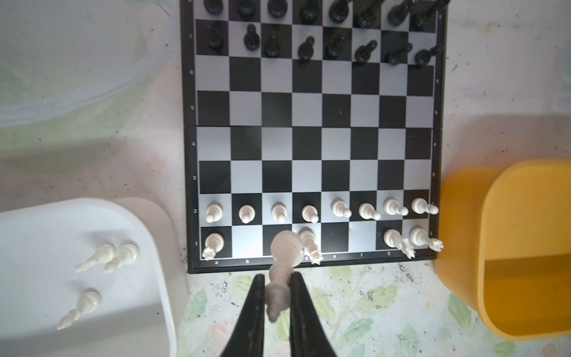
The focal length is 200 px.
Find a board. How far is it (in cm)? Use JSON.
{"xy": [308, 145], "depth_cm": 21.2}
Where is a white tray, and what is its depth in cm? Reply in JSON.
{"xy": [46, 222], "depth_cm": 20.4}
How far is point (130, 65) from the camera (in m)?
0.207
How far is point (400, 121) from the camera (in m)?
0.221
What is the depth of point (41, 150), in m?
0.204
